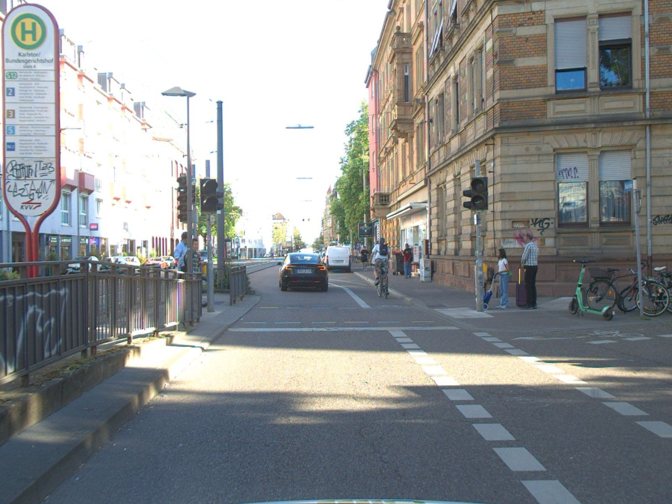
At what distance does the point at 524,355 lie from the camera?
30.6 ft

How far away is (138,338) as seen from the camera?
9303 millimetres

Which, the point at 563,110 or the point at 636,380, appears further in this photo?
the point at 563,110

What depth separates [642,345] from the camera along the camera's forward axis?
10.3 meters

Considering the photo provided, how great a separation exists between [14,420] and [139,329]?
411 centimetres

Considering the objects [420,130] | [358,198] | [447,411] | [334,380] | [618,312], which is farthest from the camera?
[358,198]

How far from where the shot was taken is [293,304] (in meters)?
18.7

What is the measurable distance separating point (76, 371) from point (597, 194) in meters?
16.4

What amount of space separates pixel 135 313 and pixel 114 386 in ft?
6.96

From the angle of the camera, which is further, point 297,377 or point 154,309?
point 154,309

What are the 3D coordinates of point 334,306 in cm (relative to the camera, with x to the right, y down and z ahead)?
(-4, 139, 1807)

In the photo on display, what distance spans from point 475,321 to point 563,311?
2.70 meters

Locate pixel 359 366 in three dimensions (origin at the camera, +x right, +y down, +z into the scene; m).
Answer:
(0.29, 1.38, 8.57)

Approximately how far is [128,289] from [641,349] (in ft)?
23.5

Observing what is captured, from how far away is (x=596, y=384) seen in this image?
739 cm

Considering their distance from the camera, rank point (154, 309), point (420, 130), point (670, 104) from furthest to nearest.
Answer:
point (420, 130) > point (670, 104) > point (154, 309)

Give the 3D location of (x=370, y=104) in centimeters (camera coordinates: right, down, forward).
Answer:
(306, -1234, 5951)

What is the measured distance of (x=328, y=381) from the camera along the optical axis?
25.1 feet

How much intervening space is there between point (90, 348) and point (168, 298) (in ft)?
12.5

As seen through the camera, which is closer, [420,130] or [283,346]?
[283,346]

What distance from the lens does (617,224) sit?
1923cm

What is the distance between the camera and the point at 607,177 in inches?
768

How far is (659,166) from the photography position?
1887cm
